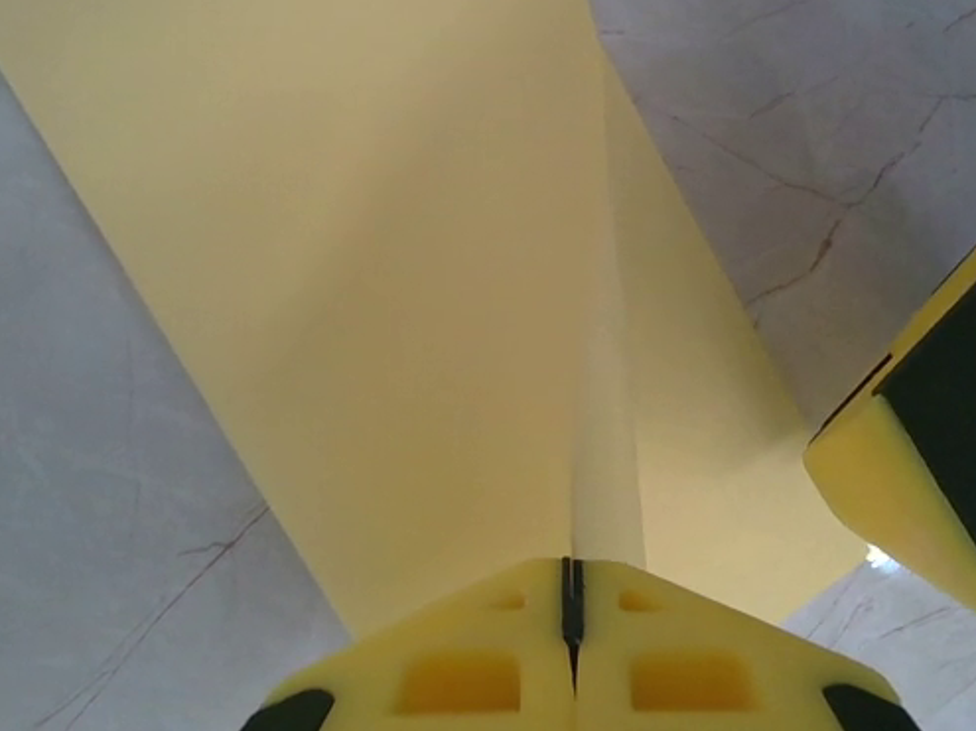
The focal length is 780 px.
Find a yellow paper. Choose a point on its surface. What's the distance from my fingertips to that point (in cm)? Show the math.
Where the fingertips would meet: pixel (574, 604), depth ≈ 9.3 cm
Yellow paper: pixel (306, 62), depth ≈ 13.7 cm
Ahead = object depth - fingertip depth = 13.7 - 9.3 = 4.4 cm
Right of the fingertips ≈ -4.7 cm
Down from the fingertips ≈ -8.0 cm
Straight-line distance = √(ahead² + right² + down²) = √(4.4² + (-4.7)² + (-8.0)²) = 10.3 cm
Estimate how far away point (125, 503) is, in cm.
12.5
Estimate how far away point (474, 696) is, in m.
0.070
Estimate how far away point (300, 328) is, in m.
0.134
